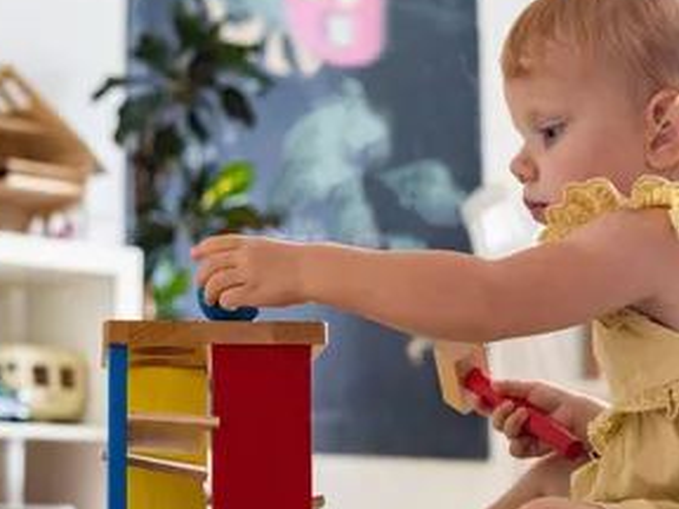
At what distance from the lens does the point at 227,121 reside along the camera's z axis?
11.9 feet

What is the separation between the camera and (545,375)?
2.88 meters

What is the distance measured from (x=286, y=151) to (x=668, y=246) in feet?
8.30

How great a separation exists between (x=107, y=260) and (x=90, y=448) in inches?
13.6

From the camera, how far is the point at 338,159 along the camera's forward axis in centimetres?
383

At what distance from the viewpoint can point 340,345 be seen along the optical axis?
12.3 ft

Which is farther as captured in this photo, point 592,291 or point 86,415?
point 86,415

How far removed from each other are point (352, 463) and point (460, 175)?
0.72 meters

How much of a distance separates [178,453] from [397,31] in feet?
9.24

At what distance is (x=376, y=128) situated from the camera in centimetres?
390

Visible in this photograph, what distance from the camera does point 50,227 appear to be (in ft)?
10.8

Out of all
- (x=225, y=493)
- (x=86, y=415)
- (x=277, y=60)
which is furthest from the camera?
(x=277, y=60)

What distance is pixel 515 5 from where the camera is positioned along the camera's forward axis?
13.8 feet

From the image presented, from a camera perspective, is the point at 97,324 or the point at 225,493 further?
the point at 97,324

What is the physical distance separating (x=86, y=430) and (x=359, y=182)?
3.41 ft

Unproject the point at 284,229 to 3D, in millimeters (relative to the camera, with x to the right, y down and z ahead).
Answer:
(-115, -51, 3711)

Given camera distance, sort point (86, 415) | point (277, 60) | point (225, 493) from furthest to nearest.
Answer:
1. point (277, 60)
2. point (86, 415)
3. point (225, 493)

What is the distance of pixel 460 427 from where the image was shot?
3.93 metres

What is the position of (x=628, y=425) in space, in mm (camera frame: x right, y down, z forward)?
(210, 124, 1294)

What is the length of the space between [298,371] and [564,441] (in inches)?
12.7

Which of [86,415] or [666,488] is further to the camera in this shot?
[86,415]

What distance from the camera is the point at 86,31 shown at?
3505mm

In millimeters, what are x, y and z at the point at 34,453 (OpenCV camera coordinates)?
(-552, 360, 3239)
